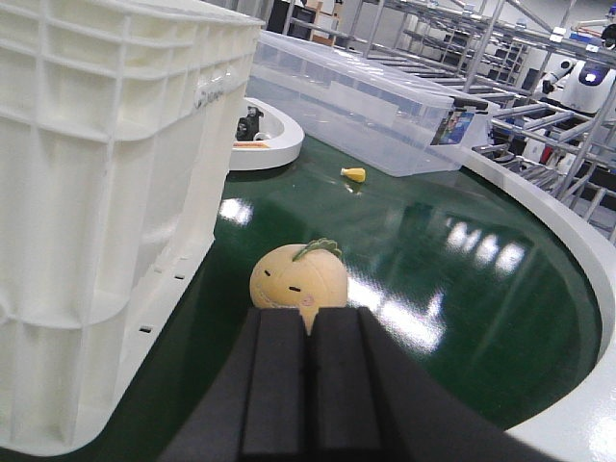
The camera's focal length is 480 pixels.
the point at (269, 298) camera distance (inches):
14
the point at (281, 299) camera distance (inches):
14
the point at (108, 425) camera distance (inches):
11
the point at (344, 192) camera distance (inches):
31
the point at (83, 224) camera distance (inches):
8
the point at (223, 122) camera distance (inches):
16
